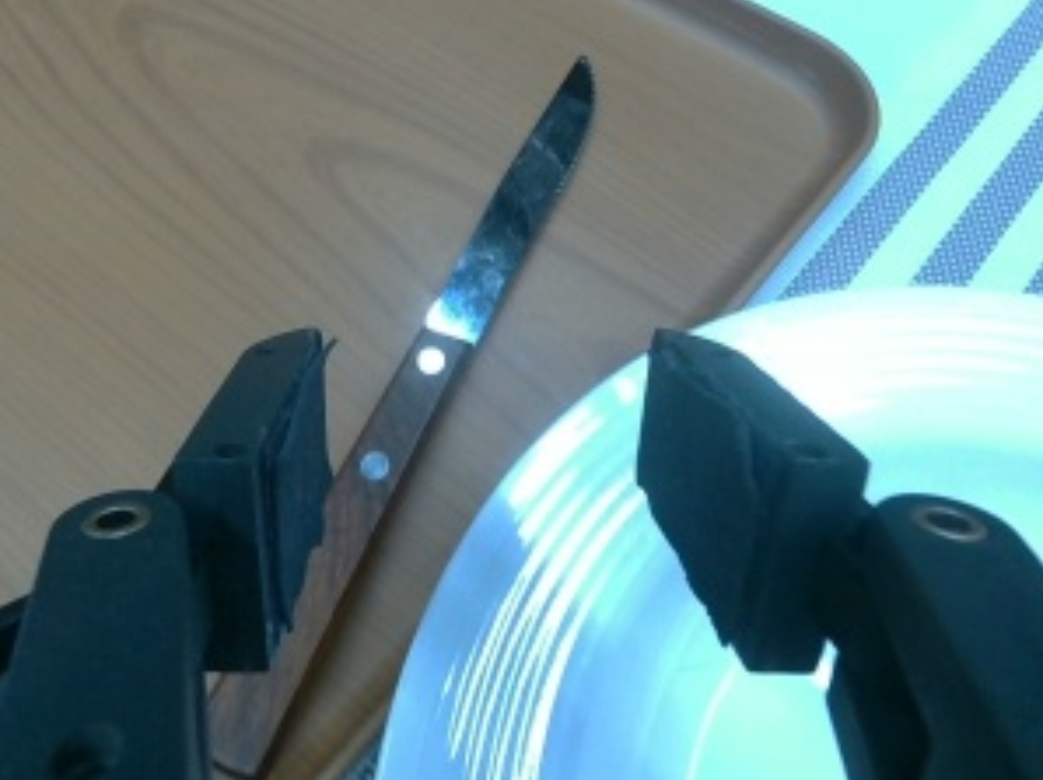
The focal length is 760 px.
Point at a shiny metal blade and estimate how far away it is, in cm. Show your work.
Position in the image: (537, 176)
Edges: (497, 189), (546, 216)
Size in the image = sqrt((546 - 497)^2 + (216 - 189)^2) = 56 px
Physical size ≈ 1.5 cm
Distance = focal length * physical size / size in the image = 760 * 1.5 / 56 = 20.4 cm
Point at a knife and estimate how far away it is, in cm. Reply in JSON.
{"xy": [250, 697], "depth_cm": 14.3}
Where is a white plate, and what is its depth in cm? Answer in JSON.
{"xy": [572, 687], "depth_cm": 12.5}
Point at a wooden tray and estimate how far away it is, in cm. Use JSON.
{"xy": [64, 169], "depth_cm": 21.0}
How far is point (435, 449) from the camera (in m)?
0.17
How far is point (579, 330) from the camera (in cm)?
18.3
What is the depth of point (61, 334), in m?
0.18
